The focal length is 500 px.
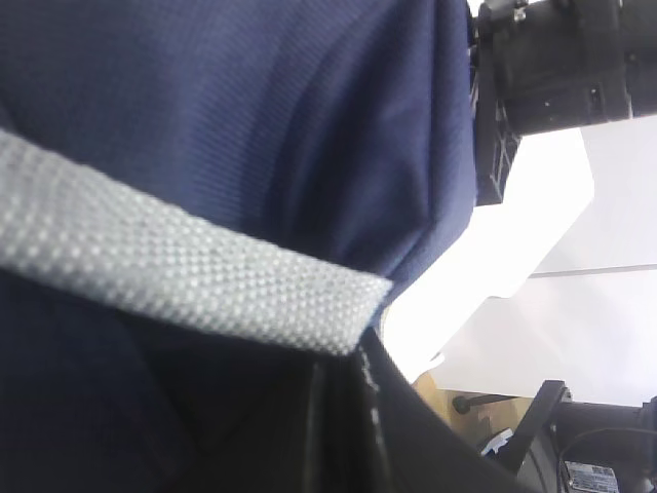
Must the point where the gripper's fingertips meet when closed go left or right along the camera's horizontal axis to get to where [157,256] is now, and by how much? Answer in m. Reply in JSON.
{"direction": "left", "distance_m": 0.032}

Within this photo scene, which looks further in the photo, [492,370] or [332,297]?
[492,370]

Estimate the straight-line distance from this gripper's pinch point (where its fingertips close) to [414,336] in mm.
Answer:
331

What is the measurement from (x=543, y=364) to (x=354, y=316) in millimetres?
1192

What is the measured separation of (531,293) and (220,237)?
112.5 cm

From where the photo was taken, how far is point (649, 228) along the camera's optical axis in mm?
930

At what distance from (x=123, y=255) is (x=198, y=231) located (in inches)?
0.54

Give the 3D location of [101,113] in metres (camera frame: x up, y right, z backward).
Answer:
(0.022, -0.042, -0.094)

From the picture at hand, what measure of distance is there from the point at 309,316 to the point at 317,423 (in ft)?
0.080

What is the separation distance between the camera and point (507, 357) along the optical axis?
1.214 m

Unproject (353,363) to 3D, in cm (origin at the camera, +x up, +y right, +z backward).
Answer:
(-2.6, 0.5, -9.8)

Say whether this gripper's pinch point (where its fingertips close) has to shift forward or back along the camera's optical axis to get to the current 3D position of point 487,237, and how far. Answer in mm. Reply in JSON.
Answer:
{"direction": "forward", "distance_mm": 446}

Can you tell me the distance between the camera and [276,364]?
10.3 cm

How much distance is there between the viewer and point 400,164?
13.4cm

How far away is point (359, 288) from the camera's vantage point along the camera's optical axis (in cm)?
10.6

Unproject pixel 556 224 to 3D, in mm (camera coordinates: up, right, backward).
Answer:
(8, 332, -740)

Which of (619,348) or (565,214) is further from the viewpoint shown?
(619,348)

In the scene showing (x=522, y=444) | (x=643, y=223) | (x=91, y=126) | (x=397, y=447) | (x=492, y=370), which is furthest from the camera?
(x=492, y=370)

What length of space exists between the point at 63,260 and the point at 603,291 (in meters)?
1.112

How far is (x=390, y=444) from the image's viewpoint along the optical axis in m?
0.071

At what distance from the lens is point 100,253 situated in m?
0.084

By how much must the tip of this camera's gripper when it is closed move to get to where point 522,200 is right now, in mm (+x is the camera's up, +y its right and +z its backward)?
(69, 246, -532)

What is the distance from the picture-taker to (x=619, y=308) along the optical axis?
39.74 inches

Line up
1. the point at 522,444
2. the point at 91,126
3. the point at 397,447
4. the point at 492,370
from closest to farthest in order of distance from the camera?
the point at 397,447 → the point at 91,126 → the point at 522,444 → the point at 492,370

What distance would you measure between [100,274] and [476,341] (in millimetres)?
1268

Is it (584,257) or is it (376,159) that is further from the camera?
(584,257)

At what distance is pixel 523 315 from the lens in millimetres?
1142
